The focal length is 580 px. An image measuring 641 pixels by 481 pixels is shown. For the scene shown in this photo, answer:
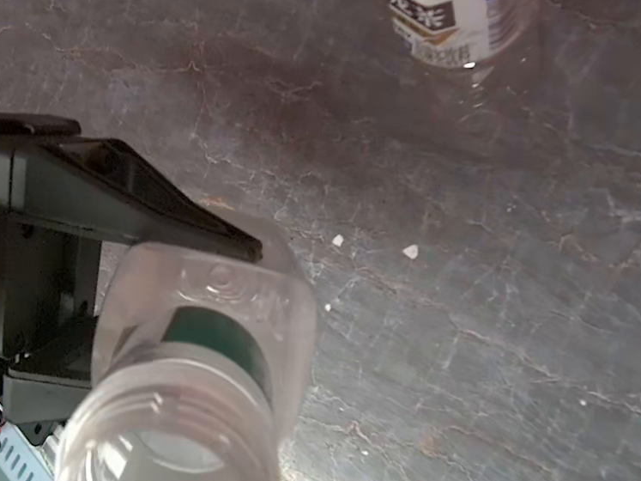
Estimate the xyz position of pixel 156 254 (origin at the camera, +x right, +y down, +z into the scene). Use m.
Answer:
(-0.050, 0.004, 0.172)

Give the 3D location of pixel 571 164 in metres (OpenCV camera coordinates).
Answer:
(0.137, -0.036, 0.393)

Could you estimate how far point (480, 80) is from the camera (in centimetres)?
41.5

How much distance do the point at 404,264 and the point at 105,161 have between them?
246mm

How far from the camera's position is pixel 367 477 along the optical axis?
15.45 inches

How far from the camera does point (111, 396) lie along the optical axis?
108 millimetres

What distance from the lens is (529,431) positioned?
0.375 m

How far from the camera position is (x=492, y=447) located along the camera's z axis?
0.377m

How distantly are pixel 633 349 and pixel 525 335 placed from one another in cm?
5.2

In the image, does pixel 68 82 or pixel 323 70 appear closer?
pixel 323 70

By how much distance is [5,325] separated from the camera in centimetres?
17.8

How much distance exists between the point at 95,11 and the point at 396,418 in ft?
1.337

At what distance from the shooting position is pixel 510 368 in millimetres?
382

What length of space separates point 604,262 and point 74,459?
1.135 feet

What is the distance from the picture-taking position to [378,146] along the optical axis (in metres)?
0.426

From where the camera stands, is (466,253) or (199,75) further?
(199,75)

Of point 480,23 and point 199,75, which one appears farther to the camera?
point 199,75

